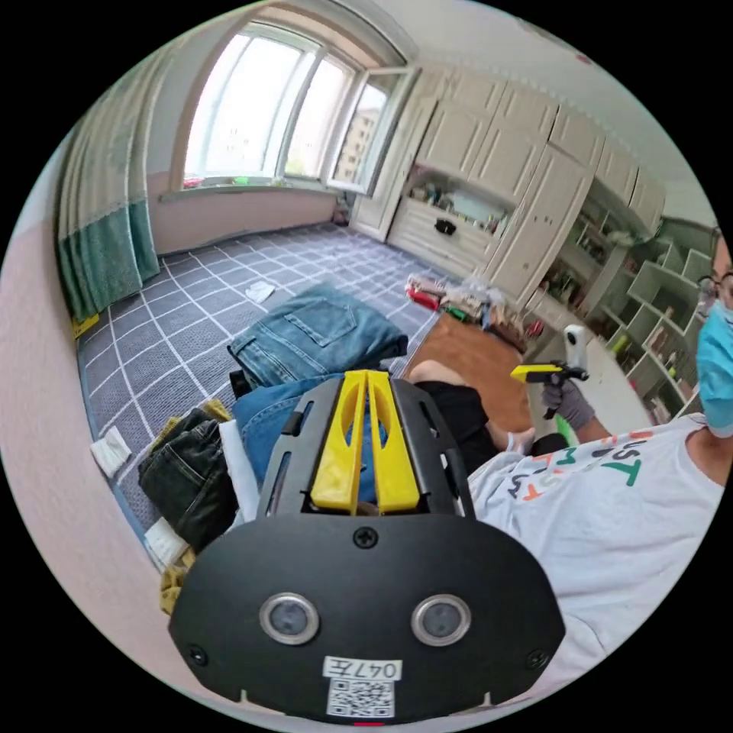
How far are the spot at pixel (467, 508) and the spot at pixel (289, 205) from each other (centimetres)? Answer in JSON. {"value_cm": 250.3}
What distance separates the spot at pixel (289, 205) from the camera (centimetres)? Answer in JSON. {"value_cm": 168.4}
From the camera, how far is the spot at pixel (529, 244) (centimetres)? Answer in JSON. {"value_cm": 156.6}
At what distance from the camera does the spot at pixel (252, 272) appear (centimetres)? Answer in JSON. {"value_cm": 114.5}
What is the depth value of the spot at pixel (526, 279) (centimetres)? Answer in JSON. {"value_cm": 178.1}
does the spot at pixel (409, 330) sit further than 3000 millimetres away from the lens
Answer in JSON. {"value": false}
